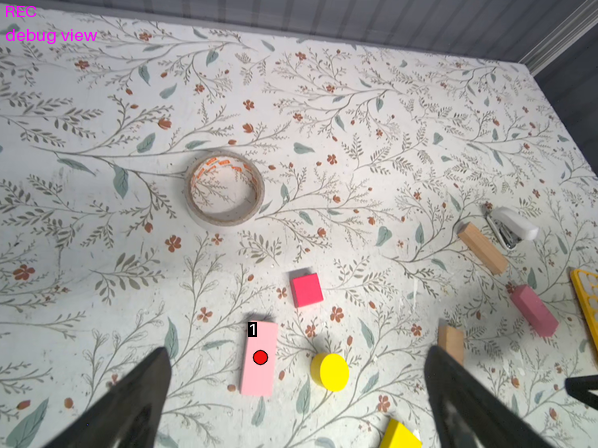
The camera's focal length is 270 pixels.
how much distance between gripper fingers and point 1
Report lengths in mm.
It's 189 millimetres.
